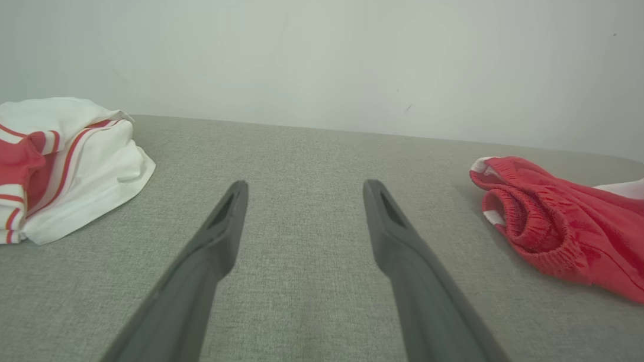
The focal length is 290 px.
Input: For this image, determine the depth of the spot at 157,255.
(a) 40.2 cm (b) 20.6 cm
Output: (b)
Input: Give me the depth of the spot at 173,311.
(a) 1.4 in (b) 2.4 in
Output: (b)
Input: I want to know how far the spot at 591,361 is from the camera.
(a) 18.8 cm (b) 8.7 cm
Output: (a)
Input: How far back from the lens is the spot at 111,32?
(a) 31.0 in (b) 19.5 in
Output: (b)
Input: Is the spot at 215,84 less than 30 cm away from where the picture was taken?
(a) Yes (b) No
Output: (b)
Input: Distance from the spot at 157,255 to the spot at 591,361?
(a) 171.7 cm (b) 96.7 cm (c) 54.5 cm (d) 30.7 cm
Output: (d)
